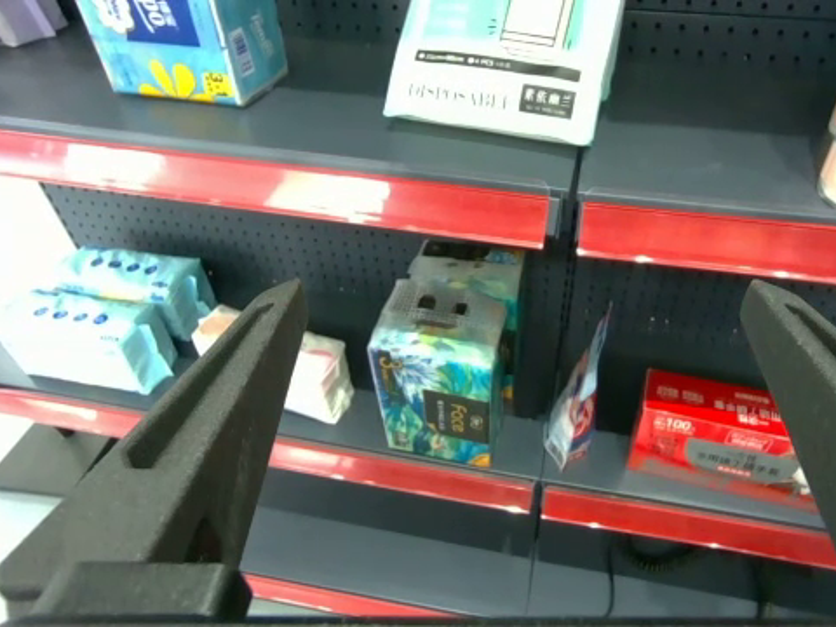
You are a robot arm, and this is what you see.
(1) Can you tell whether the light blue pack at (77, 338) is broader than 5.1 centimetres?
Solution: yes
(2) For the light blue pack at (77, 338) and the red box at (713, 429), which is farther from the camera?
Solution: the light blue pack
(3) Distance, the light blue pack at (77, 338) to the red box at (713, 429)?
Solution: 79.3 centimetres
